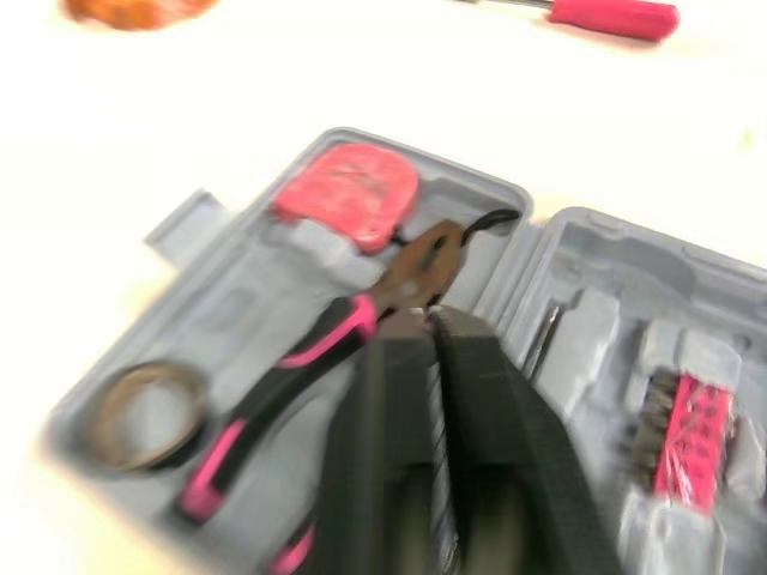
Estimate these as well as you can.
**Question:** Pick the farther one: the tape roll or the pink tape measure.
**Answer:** The pink tape measure.

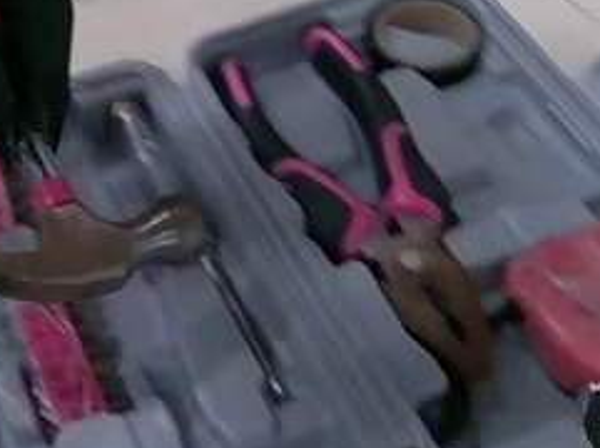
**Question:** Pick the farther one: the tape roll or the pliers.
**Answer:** The tape roll.

